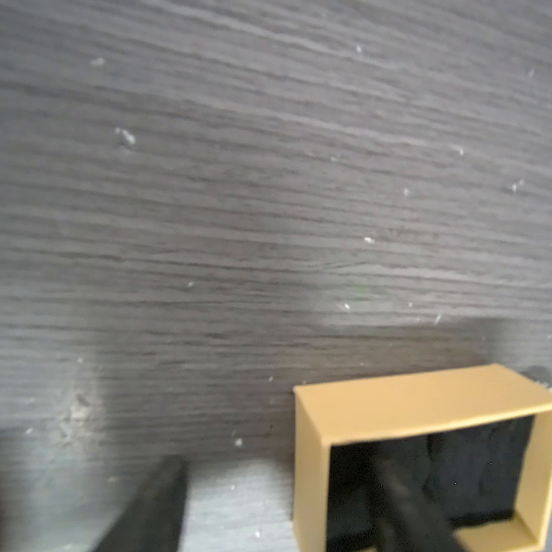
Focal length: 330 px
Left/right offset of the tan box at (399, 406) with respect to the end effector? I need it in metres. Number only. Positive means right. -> +0.034
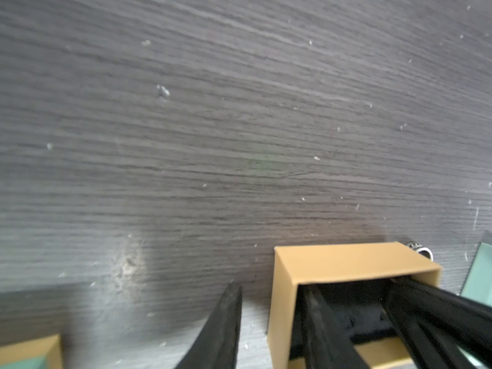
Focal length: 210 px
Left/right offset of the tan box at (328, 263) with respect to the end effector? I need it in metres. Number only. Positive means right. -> +0.026
